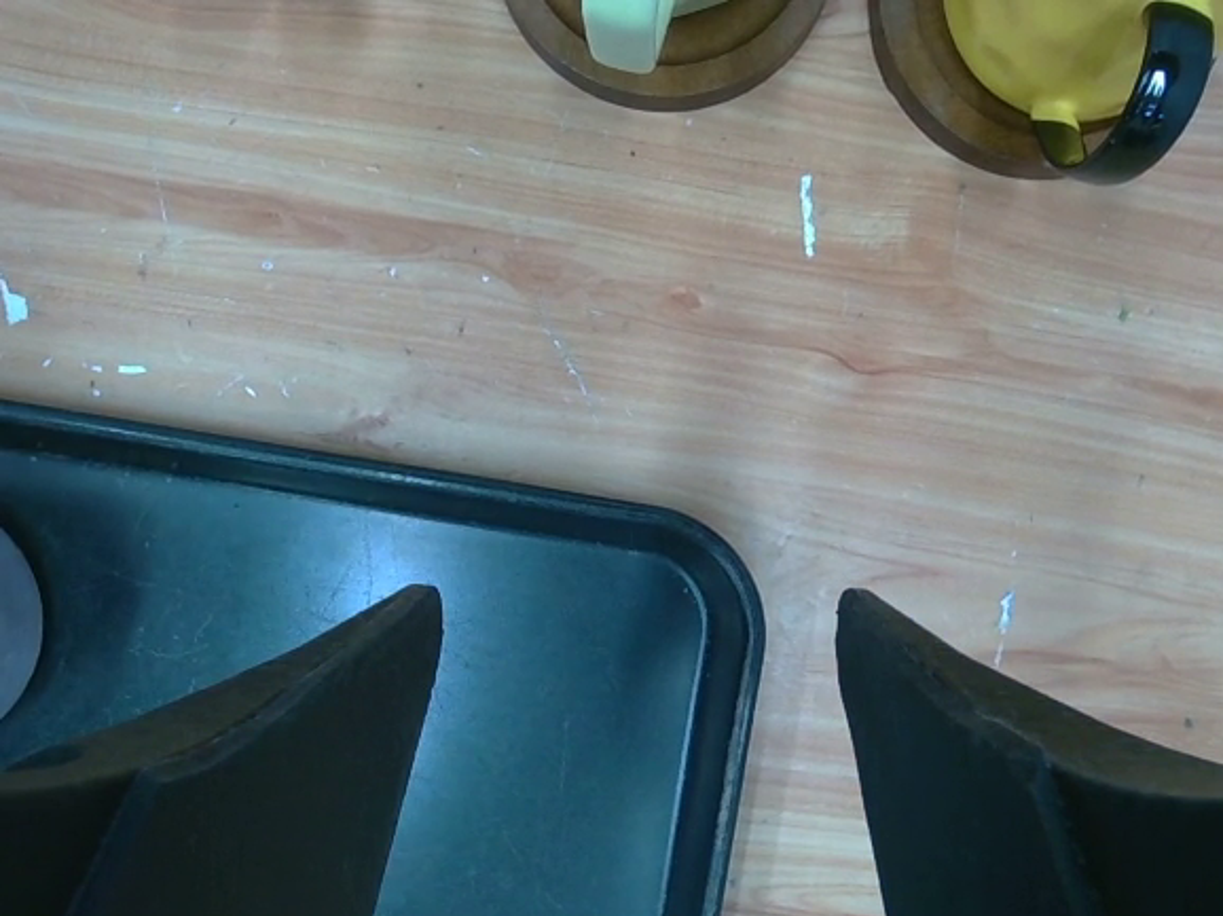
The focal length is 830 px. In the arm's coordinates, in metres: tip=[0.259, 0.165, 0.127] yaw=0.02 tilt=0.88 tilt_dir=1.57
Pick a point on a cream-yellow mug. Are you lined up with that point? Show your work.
Cream-yellow mug: at (1103, 53)
Where the gripper would land if lowered straight down: (641, 569)
Offset right in the image ≈ 0.118 m
Offset up in the image ≈ 0.135 m
Image right, in the arm's axes = (cos(yaw), sin(yaw)) = (cos(0.02), sin(0.02)) = (1.000, 0.020)
Image up, in the arm's axes = (-sin(yaw), cos(yaw)) = (-0.020, 1.000)
Move = offset right * image right + offset up * image up = 0.118 * (1.000, 0.020) + 0.135 * (-0.020, 1.000) = (0.115, 0.137) m
Target = tip + move = (0.259, 0.165) + (0.115, 0.137) = (0.374, 0.302) m
Length of the move = sqrt(0.115^2 + 0.137^2) = 0.179 m
Lined up (within 0.02 m)? 0.179 >= 0.02, so no
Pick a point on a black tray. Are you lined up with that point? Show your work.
Black tray: at (557, 872)
Where the gripper would land if lowered straight down: (641, 569)
Offset right in the image ≈ -0.026 m
Offset up in the image ≈ -0.097 m
Image right, in the arm's axes = (cos(yaw), sin(yaw)) = (cos(0.02), sin(0.02)) = (1.000, 0.020)
Image up, in the arm's axes = (-sin(yaw), cos(yaw)) = (-0.020, 1.000)
Move = offset right * image right + offset up * image up = -0.026 * (1.000, 0.020) + (-0.097) * (-0.020, 1.000) = (-0.024, -0.098) m
Target = tip + move = (0.259, 0.165) + (-0.024, -0.098) = (0.235, 0.067) m
Length of the move = sqrt((-0.024)^2 + (-0.098)^2) = 0.101 m
Lined up (within 0.02 m)? 0.101 >= 0.02, so no
